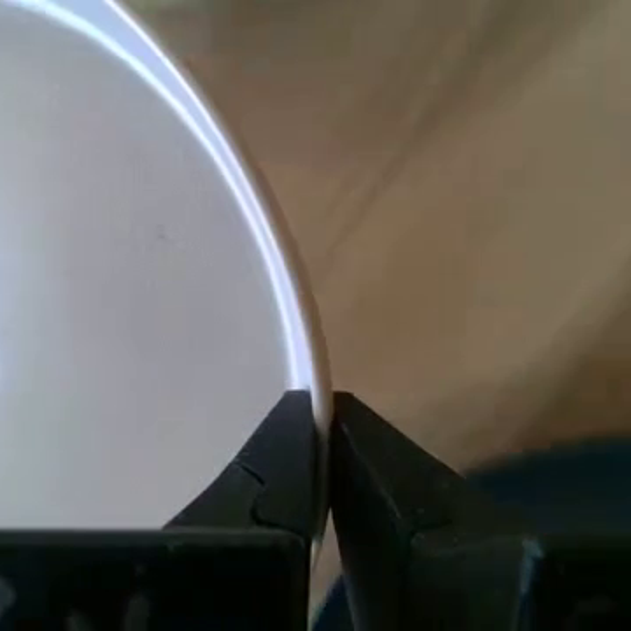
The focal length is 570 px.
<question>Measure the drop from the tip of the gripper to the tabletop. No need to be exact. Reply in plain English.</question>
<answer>The fingertips are 73 millimetres off the tabletop.</answer>
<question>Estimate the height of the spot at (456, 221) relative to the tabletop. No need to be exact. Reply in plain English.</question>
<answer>Relative to the tabletop, the height of the spot at (456, 221) is 0 millimetres.</answer>
